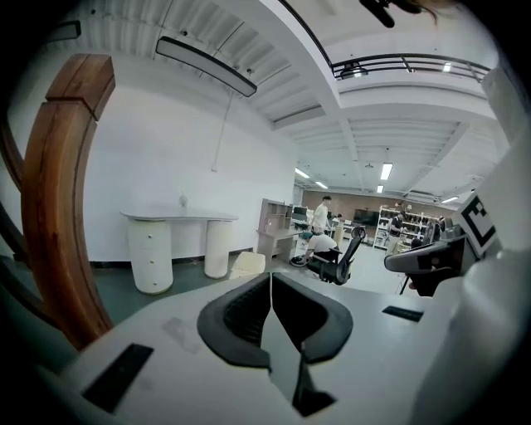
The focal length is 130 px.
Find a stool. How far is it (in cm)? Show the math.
Location: (247, 264)
Opposite edges: (233, 265), (265, 265)
Size in the image = 265 − 233 = 32 px
Actual size ≈ 27.1 cm
Depth = focal length × actual size / size in the image = 130 × 27.1 / 32 = 110.1 cm
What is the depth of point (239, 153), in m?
1.76
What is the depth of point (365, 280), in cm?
192.2
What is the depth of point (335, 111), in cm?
127.6
